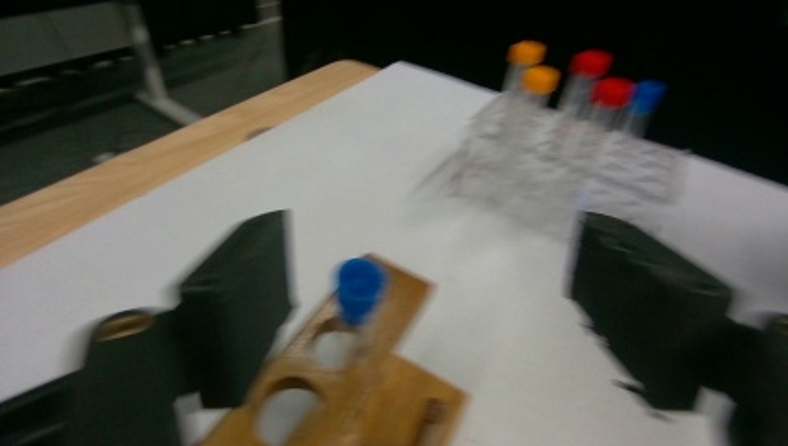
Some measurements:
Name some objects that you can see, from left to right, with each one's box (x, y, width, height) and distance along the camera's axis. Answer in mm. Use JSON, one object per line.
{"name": "wooden test tube rack", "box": [203, 256, 263, 190], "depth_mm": 207}
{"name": "blue capped test tube", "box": [336, 258, 51, 106], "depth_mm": 127}
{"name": "blue capped test tube", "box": [621, 80, 46, 58], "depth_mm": 289}

